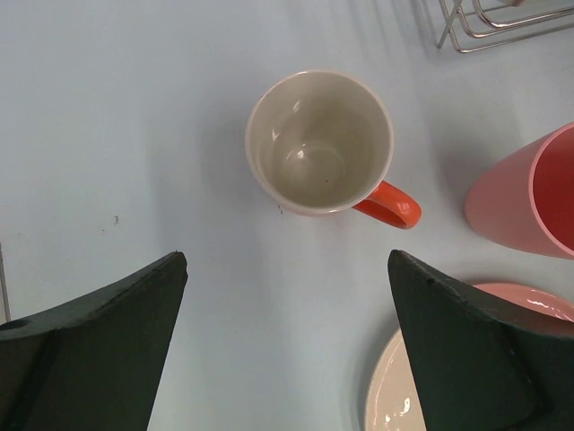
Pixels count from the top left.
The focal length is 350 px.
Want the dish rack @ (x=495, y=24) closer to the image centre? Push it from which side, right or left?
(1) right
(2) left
1
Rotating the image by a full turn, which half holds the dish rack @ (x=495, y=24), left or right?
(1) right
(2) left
1
